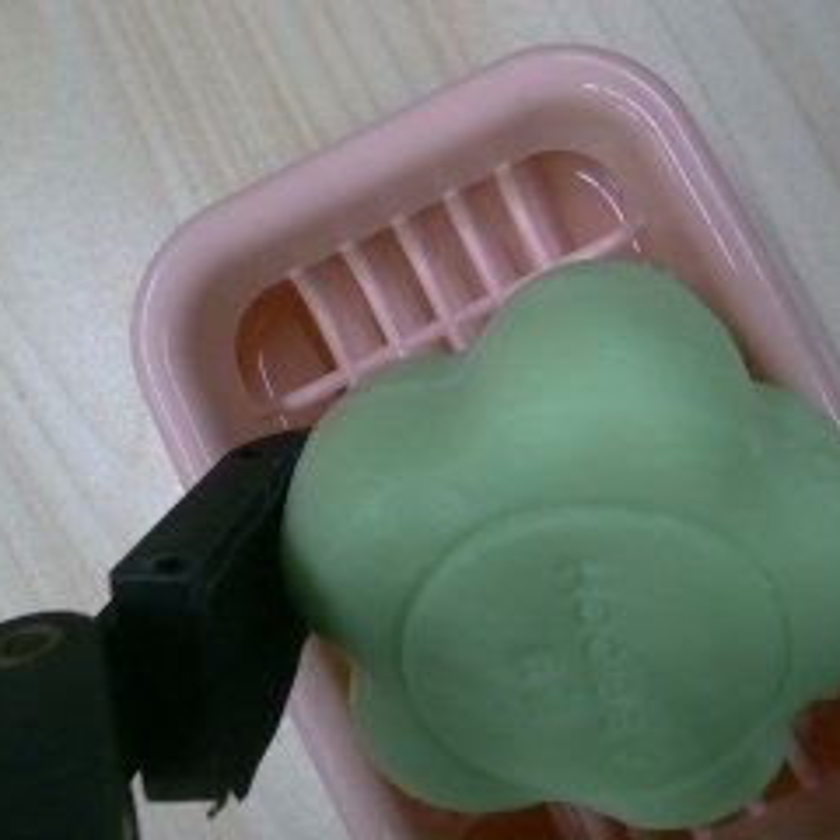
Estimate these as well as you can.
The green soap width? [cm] 5.3
